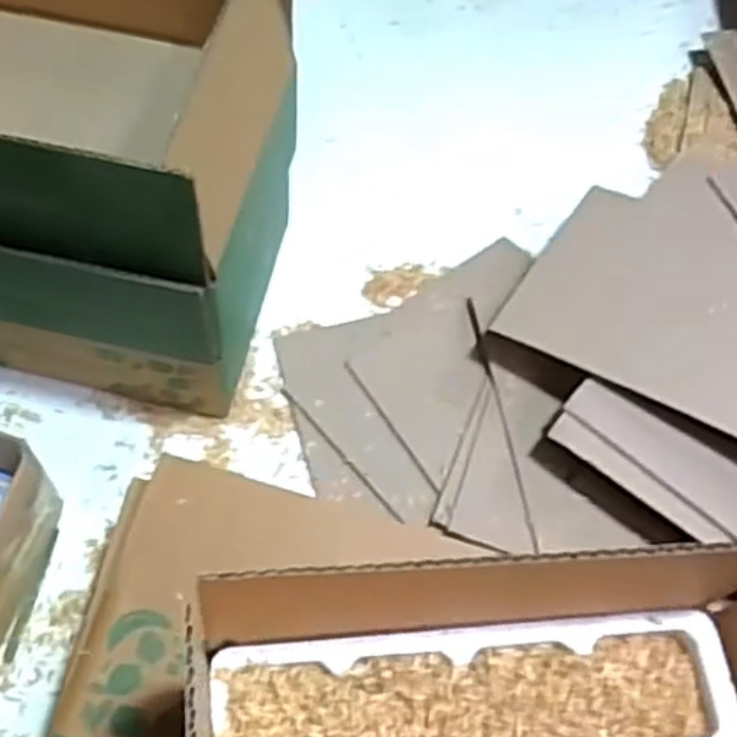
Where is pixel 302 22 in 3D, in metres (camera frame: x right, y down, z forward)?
(-0.066, -0.332, 0.871)

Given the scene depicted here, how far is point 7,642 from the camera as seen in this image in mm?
564

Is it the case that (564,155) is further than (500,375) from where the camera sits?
Yes

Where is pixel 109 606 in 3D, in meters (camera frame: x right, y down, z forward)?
(-0.153, 0.140, 0.497)

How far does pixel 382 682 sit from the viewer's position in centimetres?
41.4

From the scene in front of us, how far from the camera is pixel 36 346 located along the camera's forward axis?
0.63 meters

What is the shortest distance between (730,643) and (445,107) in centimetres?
57.0

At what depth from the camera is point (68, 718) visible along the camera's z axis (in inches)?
18.36

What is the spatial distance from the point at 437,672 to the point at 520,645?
0.146 ft

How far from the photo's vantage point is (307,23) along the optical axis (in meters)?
0.87

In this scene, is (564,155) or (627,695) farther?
(564,155)

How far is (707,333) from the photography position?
2.161 ft

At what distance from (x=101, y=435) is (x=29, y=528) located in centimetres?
10.5

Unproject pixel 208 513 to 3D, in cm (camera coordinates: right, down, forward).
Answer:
(-9.9, 9.0, 53.2)

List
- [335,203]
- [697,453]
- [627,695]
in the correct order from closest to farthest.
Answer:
[627,695] < [697,453] < [335,203]

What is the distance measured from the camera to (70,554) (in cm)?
60.2

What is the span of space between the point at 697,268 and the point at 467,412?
0.20 meters

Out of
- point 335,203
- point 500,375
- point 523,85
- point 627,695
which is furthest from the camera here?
point 523,85

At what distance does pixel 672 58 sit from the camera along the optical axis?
890 mm

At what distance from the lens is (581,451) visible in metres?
0.62

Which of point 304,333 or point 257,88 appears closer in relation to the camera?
point 257,88

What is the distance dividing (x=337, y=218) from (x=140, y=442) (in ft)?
0.85

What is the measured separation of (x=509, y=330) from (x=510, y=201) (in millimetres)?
164
